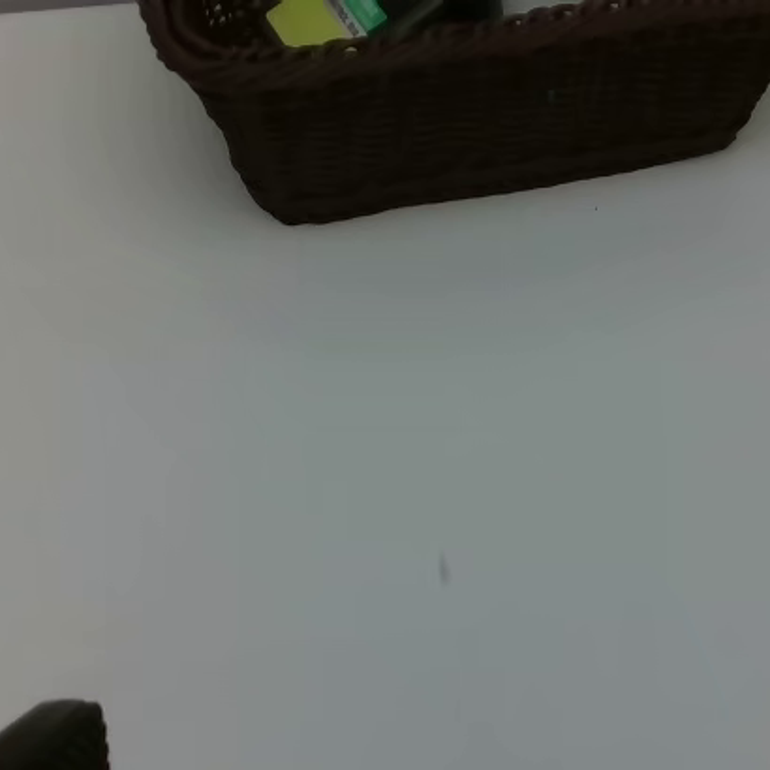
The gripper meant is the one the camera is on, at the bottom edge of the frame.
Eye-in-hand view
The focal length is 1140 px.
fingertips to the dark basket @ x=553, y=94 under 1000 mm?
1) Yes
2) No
1)

